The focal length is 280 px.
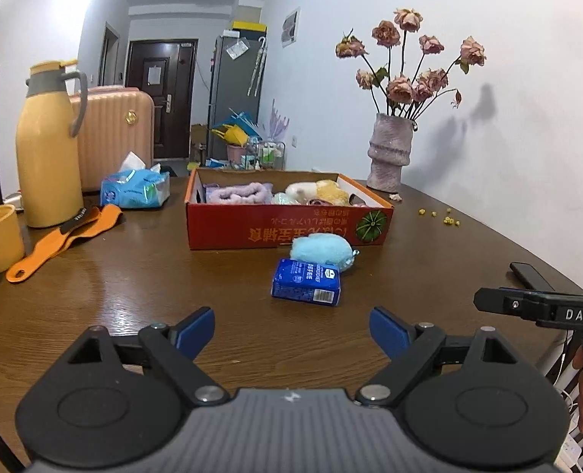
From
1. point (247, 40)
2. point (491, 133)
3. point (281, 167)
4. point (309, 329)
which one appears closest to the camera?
point (309, 329)

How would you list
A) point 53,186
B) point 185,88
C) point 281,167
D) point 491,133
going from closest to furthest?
point 53,186
point 491,133
point 281,167
point 185,88

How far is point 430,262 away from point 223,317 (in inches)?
13.74

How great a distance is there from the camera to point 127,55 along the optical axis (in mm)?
3326

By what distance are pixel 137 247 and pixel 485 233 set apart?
0.773 m

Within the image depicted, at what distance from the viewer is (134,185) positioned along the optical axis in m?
0.480

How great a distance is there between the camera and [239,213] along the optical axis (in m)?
0.378

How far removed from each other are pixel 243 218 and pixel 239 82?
294.9 centimetres

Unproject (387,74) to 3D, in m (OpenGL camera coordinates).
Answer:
(0.248, 0.424, -0.625)

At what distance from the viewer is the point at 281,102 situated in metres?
2.300

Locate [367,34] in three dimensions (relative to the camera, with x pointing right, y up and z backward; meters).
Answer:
(0.372, 1.001, -1.114)

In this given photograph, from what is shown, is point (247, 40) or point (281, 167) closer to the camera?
point (281, 167)

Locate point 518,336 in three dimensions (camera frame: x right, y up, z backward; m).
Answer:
(0.300, -0.131, -0.269)

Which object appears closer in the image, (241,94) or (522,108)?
(522,108)

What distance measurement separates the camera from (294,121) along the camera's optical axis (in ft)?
6.724

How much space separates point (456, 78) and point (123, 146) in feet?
3.237

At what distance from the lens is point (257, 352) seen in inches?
9.39

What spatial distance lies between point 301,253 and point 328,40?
1688 millimetres

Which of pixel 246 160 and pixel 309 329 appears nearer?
pixel 309 329

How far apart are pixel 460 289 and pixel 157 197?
54.6cm

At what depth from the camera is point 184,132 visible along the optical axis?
4.272 m

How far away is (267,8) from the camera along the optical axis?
2.609 meters

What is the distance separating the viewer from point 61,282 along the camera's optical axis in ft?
0.879
